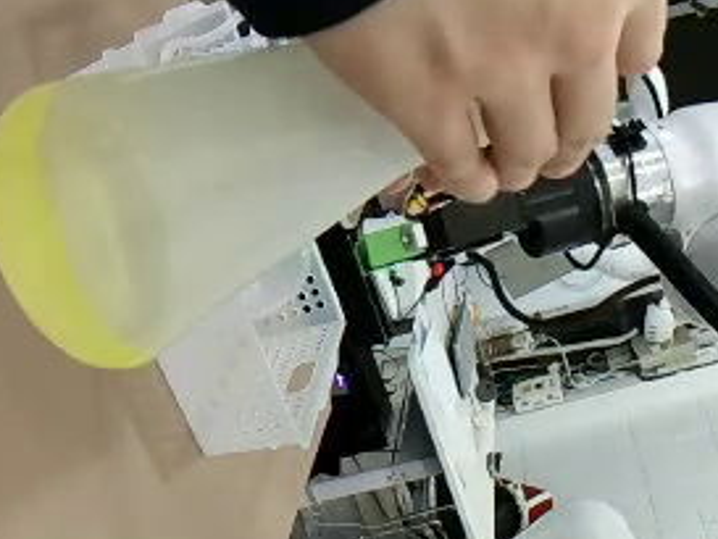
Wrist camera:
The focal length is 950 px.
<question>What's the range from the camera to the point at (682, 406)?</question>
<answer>Looks like 453.9 cm.</answer>
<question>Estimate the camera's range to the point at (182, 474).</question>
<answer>60.5 cm from the camera.</answer>
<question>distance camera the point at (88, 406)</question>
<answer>Approximately 51.7 cm.</answer>
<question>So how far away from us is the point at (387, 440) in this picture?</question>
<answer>Around 282.6 cm.</answer>
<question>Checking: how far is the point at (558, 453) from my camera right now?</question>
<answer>About 457.2 cm from the camera.</answer>
